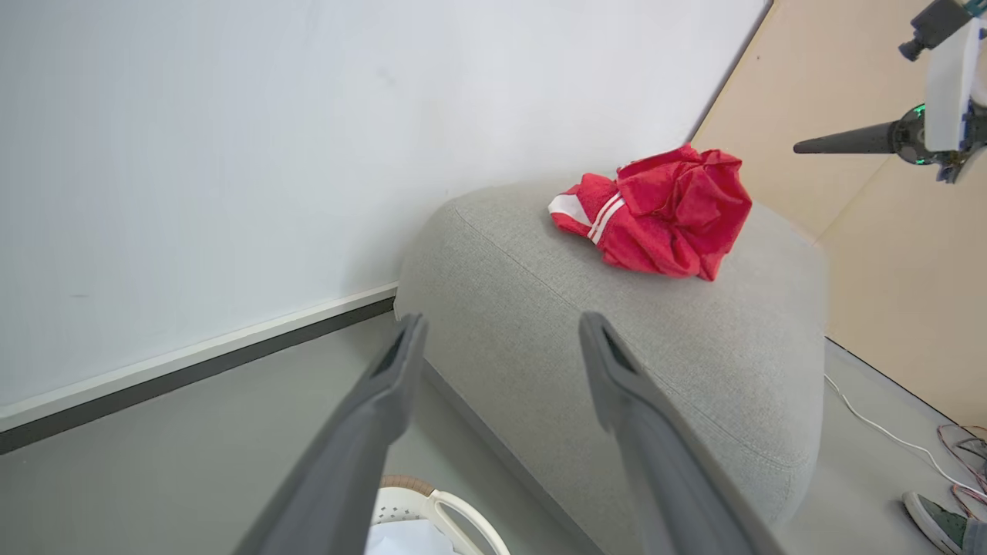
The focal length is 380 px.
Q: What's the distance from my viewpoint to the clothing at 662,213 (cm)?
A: ~42.6 centimeters.
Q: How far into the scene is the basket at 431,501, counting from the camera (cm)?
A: ~39.1 centimeters.
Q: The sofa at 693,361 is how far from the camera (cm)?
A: ~38.9 centimeters.
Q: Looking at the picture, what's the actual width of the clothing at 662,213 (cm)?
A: ~13.7 centimeters.
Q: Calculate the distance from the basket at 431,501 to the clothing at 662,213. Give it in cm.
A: ~40.6 centimeters.
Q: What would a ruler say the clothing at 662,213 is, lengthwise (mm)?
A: ~213 millimeters.
